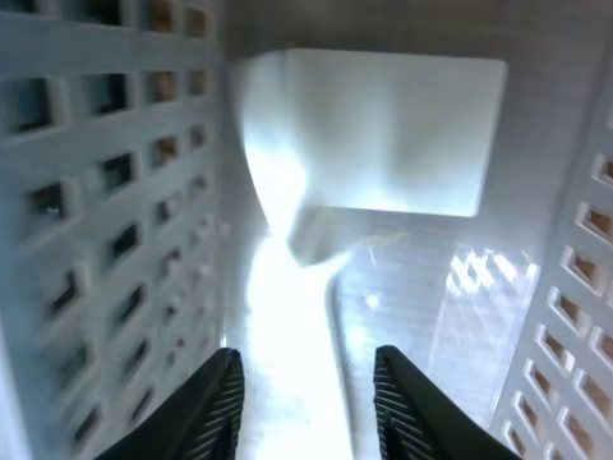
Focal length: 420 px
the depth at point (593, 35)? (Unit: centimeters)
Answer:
11.1cm.
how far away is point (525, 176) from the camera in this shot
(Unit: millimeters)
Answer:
I'd say 125mm.
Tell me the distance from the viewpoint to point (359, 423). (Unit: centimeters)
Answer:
That's 16.6cm.
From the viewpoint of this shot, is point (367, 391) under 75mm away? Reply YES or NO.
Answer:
NO
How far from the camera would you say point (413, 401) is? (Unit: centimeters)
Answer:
Approximately 6.6cm.
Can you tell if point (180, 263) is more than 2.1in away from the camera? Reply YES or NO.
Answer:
YES
